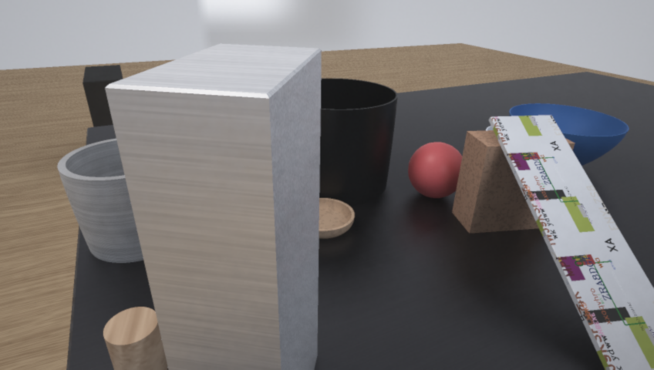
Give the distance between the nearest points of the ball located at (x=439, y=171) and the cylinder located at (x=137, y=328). 26 centimetres.
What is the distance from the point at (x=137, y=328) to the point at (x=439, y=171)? 27 centimetres.
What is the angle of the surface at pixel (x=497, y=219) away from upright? 0°.
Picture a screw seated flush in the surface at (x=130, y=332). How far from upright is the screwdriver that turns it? 0°.
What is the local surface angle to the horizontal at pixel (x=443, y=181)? 88°.
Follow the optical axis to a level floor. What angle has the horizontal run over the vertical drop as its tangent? 63°.
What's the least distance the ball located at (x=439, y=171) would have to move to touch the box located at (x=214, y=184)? 20 centimetres.
